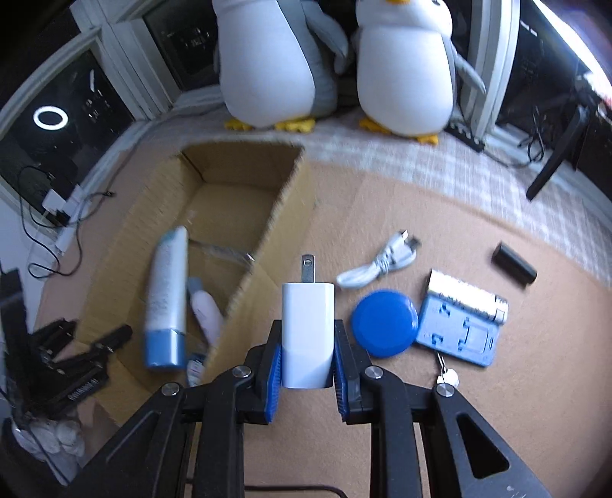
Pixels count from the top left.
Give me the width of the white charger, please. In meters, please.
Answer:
0.021 m
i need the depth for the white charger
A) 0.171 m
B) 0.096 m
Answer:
B
